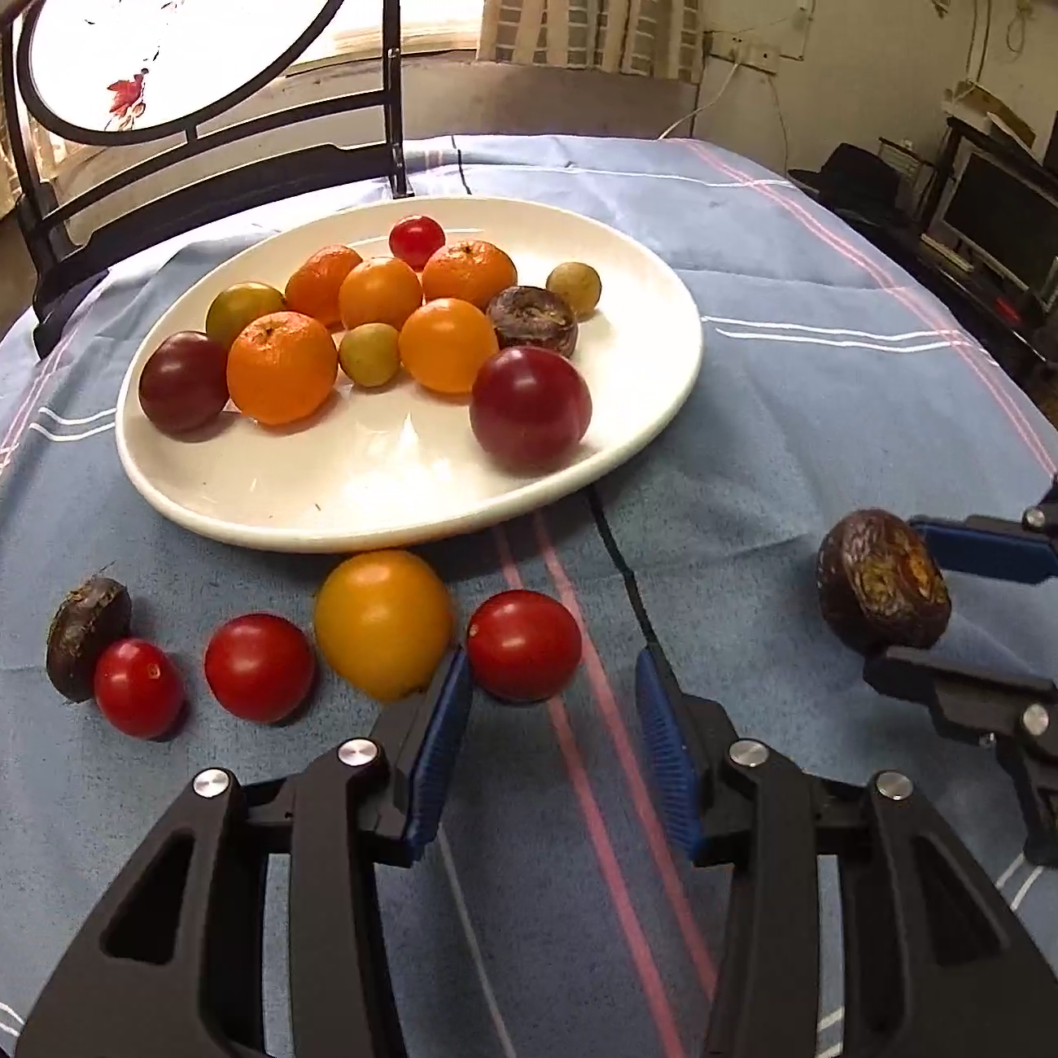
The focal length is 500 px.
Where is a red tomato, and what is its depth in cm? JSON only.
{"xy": [522, 640], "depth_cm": 11.2}
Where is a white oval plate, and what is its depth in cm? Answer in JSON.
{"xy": [382, 468], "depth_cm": 16.4}
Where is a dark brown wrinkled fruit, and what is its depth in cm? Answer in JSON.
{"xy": [884, 592], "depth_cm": 10.1}
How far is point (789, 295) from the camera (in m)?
0.281
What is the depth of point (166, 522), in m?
0.150
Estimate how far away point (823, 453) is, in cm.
19.3
